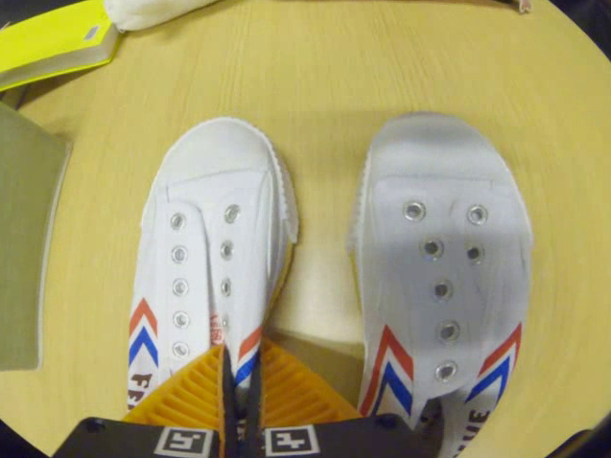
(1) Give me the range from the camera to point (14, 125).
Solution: Point (14, 125) sits about 16.0 cm away.
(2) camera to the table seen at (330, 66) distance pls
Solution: About 20.8 cm from the camera.
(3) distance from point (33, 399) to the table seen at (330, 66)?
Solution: Estimated: 45.5 cm.
